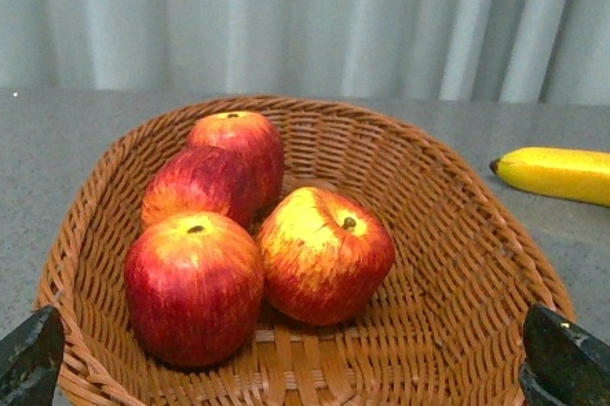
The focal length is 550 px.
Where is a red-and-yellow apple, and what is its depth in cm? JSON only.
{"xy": [194, 270], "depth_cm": 23.8}
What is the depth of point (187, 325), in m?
0.239
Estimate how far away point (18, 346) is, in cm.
8.5
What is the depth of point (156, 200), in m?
0.308
